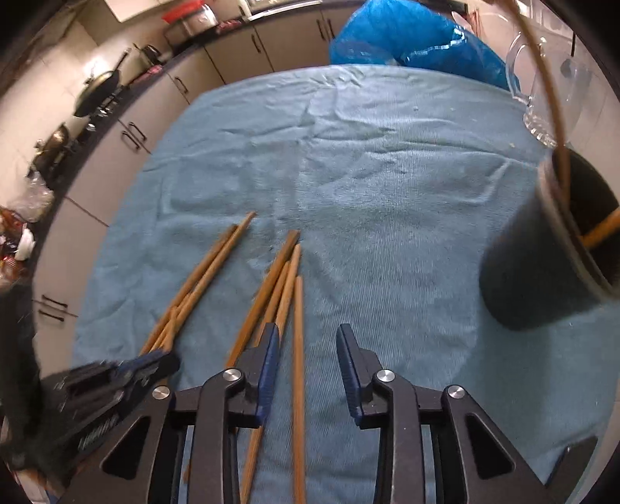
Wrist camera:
Q1. distance from camera to the spot at (462, 388)? Reply in plain English.
A1. Around 6.3 cm.

Q2. What's the depth to the spot at (123, 332)? Reply in plain English.
A2. Depth: 19.4 cm.

Q3. depth of the spot at (350, 169)
Reply in plain English.
A3. It's roughly 19.5 cm from the lens.

Q4. Please estimate how far the spot at (350, 169) lies from the spot at (462, 388). Reply in plain English.
A4. roughly 18.6 cm

Q5. Tell which is farther away: the spot at (166, 104) or the spot at (440, 136). Reply in plain English.
A5. That would be the spot at (166, 104).

Q6. Depth-wise, the spot at (138, 364) or the spot at (393, 104): which comes first? Reply in plain English.
A6. That's the spot at (138, 364).

Q7. How far apart are the spot at (166, 104) and the spot at (440, 136) in real space, point to point? Reply in plain English.
A7. I'd say 123.7 cm.

